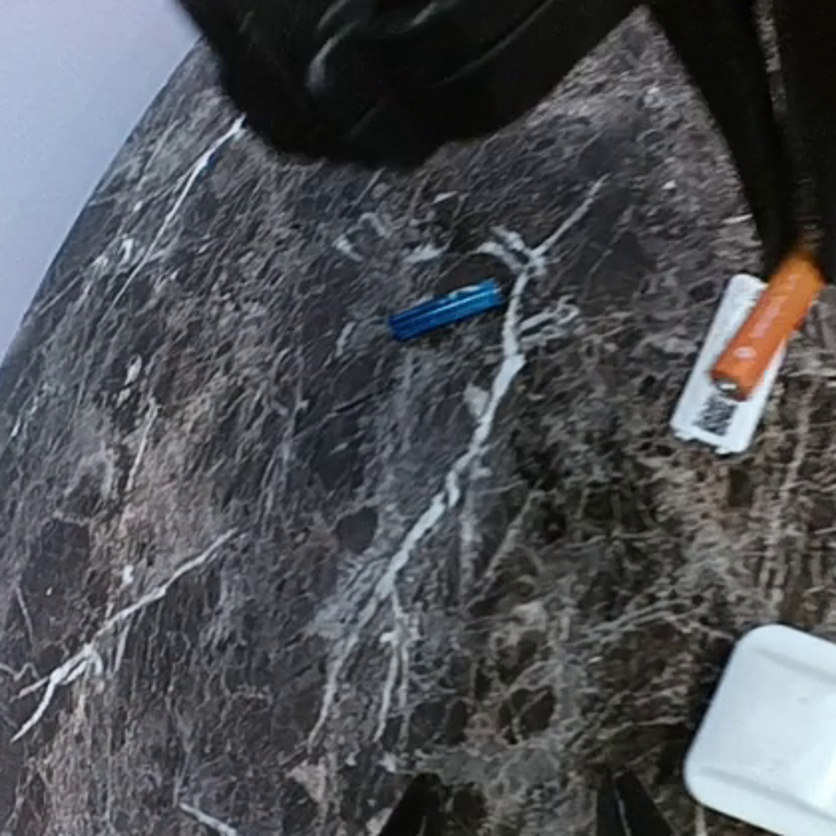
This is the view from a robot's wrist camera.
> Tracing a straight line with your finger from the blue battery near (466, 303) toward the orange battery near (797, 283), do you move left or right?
right
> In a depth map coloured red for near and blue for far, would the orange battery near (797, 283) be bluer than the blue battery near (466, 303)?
no
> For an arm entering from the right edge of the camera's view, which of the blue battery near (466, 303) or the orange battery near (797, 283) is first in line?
the orange battery
